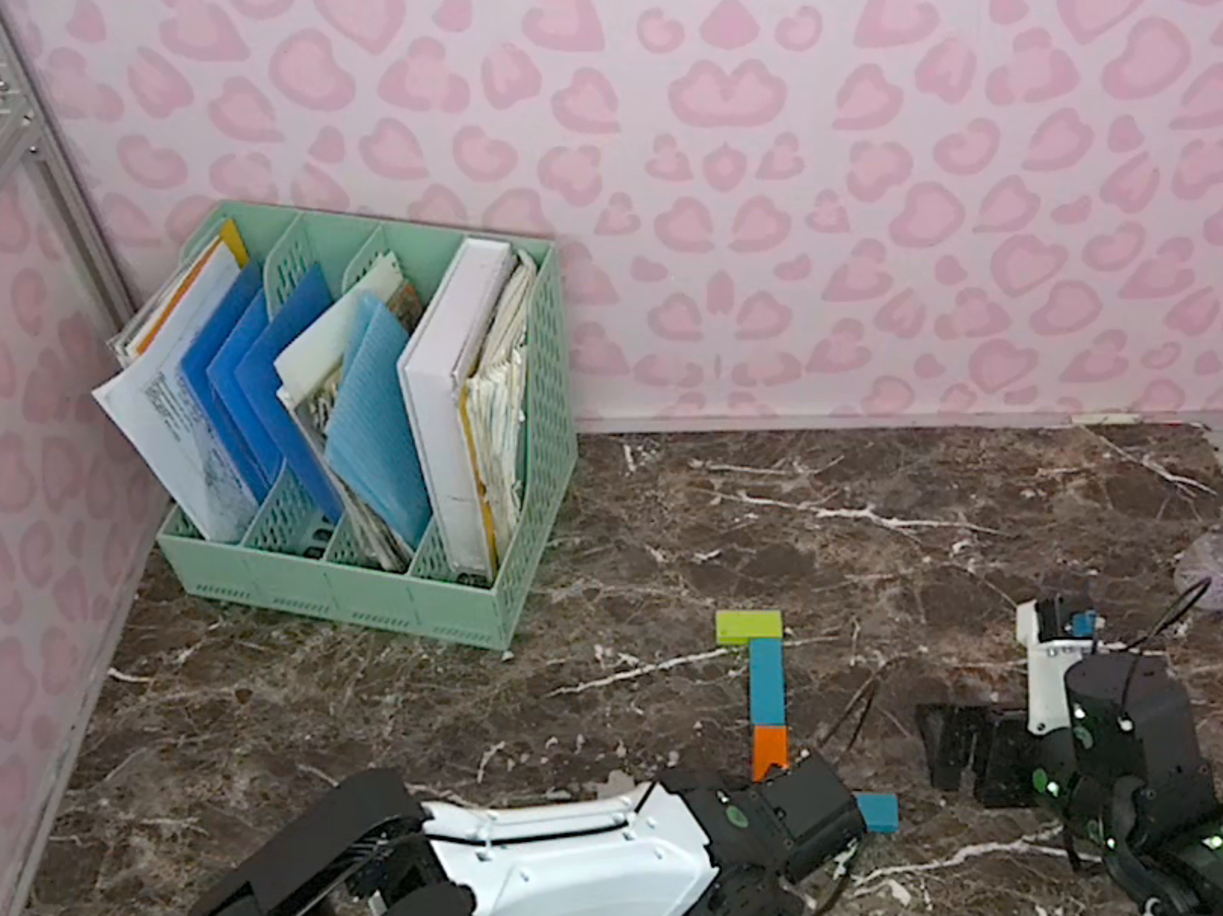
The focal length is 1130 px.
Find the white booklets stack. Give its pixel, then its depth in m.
(461, 359), 0.907 m
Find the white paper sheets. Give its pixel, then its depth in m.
(151, 399), 0.948 m
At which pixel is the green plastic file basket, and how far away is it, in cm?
(355, 418), 92.5 cm
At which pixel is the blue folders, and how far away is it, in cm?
(231, 376), 98.0 cm
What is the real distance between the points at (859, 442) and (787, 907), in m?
0.57
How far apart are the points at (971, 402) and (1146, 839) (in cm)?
70.3
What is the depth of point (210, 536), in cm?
103.0
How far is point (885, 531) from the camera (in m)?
1.15
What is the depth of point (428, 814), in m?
0.51
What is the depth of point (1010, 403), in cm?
126.5
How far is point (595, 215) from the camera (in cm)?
107.9
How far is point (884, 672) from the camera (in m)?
1.04
